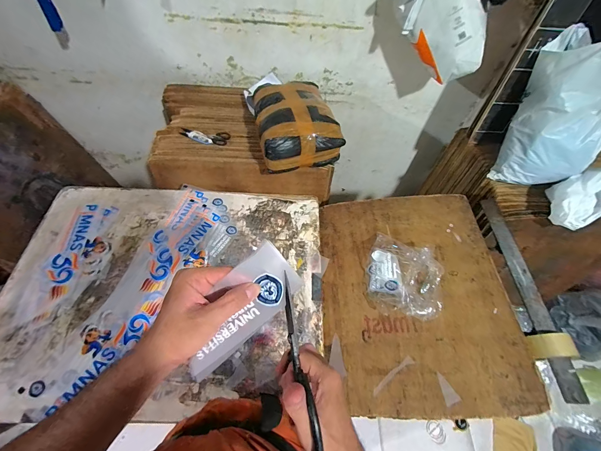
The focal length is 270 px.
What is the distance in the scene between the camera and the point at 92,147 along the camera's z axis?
137.2 cm

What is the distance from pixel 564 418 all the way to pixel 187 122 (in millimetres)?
2052

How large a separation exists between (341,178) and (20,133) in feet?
4.68

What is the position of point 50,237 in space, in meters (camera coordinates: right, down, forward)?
(-0.707, 0.033, 0.765)

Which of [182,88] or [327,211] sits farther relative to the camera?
[182,88]

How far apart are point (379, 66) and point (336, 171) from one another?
57.6cm

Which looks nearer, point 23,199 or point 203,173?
point 203,173

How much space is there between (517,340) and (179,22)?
136.2cm

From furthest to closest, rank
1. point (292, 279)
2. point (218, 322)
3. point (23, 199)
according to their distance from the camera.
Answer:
point (23, 199), point (292, 279), point (218, 322)

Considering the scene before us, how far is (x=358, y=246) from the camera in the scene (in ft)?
2.57

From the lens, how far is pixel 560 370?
1.823 feet

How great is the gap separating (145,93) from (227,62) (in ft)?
1.37

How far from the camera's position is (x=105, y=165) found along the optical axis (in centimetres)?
149.6

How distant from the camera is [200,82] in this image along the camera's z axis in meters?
1.11

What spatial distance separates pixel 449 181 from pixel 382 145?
0.38 m

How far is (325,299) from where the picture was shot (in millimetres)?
725

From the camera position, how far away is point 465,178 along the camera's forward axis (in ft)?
3.48

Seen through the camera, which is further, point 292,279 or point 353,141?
point 353,141

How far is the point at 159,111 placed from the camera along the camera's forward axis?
49.12 inches

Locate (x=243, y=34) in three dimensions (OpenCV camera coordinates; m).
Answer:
(-0.201, -0.676, 0.956)

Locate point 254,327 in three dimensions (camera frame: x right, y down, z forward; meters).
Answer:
(-0.046, 0.103, 0.272)

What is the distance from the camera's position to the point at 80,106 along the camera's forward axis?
1188mm

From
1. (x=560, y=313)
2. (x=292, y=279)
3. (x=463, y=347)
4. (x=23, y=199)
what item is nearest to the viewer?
(x=292, y=279)
